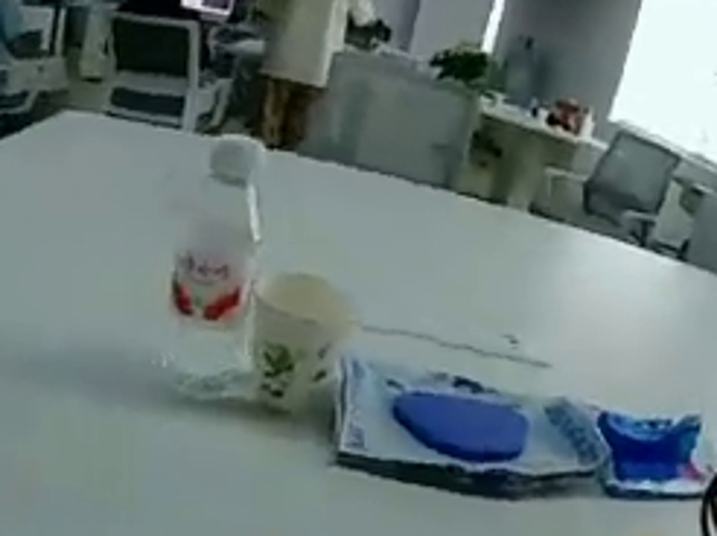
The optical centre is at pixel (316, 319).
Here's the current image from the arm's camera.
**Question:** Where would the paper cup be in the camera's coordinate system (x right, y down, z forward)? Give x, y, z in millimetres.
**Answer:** [-11, 5, 430]

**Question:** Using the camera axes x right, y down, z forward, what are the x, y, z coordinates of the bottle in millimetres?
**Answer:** [-61, -27, 371]

